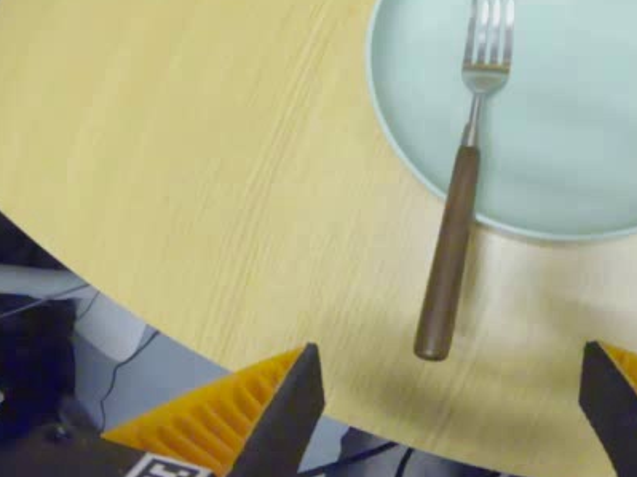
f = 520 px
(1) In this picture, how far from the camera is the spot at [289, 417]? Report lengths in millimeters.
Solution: The spot at [289, 417] sits about 128 mm away.
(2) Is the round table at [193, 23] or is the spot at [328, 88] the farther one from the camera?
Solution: I think the round table at [193, 23].
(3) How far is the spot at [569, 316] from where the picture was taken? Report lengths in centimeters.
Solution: Looks like 22 cm.
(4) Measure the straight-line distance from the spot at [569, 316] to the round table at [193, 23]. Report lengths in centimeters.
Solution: Straight line: 30 cm.
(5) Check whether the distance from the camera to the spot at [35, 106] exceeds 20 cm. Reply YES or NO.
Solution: YES.
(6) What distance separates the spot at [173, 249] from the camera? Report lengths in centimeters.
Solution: Its depth is about 30 cm.
